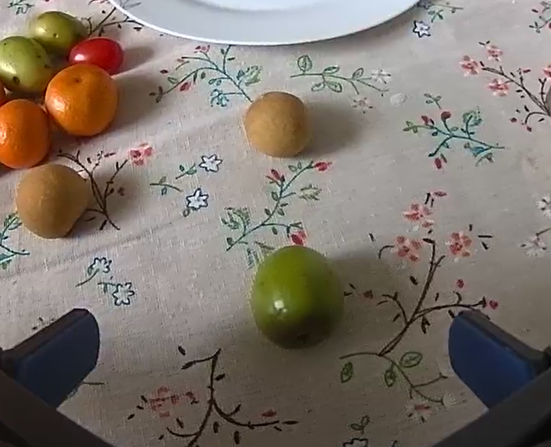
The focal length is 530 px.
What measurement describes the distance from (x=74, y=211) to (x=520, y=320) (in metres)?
0.172

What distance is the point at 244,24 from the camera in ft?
0.811

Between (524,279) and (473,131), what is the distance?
0.071 metres

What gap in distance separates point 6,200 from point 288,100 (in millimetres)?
129

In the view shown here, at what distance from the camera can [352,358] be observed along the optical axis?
0.178m

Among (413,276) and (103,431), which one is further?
(413,276)

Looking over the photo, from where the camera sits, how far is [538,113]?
0.752 feet

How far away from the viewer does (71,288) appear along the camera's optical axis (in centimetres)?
19.3

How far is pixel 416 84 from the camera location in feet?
0.784

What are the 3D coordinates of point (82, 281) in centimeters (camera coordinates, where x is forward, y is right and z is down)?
(19.5, -7.3, 2.3)

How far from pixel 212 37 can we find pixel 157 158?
6.5 centimetres

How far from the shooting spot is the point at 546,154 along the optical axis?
217 millimetres

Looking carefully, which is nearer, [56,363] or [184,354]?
[56,363]

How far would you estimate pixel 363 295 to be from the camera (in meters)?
0.190

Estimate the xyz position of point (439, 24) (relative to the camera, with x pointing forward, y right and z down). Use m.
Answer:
(0.253, 0.084, -0.101)

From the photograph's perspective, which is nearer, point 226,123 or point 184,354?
point 184,354

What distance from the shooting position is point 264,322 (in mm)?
168

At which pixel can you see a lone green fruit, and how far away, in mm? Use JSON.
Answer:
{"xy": [297, 296], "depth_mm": 163}
